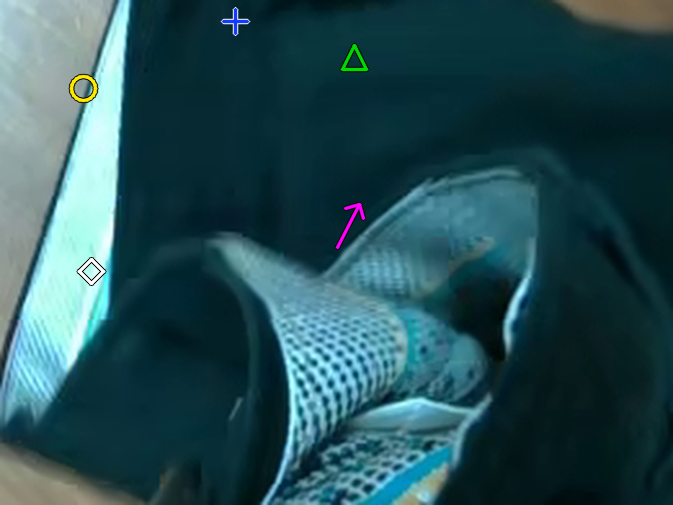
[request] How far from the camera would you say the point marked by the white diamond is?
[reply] Measured from the camera, the point marked by the white diamond is 0.241m away.
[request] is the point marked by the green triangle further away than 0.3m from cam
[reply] No
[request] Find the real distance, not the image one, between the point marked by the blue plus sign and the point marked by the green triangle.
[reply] Straight-line distance, the point marked by the blue plus sign to the point marked by the green triangle: 0.038m.
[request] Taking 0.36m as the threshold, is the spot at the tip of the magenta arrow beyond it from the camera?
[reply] No
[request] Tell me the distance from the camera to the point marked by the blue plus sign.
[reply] Looking through the camera, the point marked by the blue plus sign is about 0.253m away.
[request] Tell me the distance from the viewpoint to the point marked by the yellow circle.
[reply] The distance from the camera to the point marked by the yellow circle is 0.246m.
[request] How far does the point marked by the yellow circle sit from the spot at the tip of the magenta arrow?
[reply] In the real scene, the spot at the tip of the magenta arrow and the point marked by the yellow circle are separated by 0.091m, point to point.
